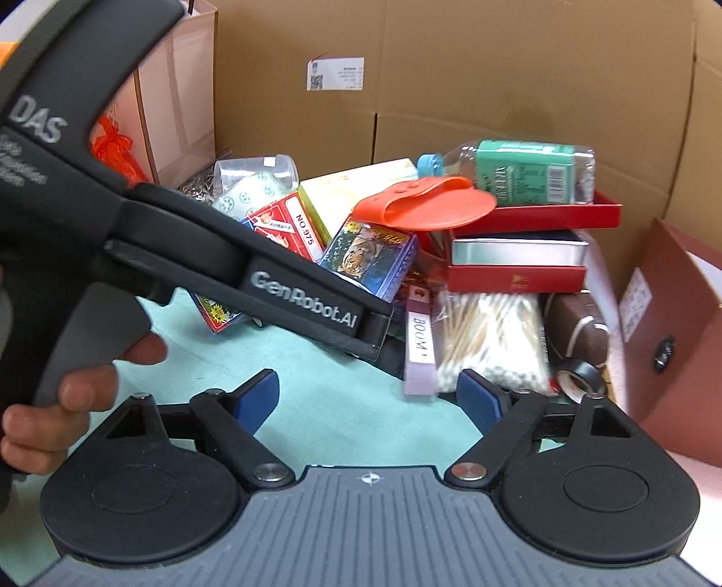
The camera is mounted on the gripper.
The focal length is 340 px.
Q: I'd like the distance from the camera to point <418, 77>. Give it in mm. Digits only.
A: 295
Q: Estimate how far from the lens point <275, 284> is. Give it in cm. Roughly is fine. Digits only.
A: 8
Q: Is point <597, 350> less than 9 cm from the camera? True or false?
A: false
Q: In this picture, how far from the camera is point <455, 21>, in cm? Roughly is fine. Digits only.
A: 25
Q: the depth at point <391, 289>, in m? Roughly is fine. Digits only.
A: 0.22
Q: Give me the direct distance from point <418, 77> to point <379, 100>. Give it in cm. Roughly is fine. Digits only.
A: 5
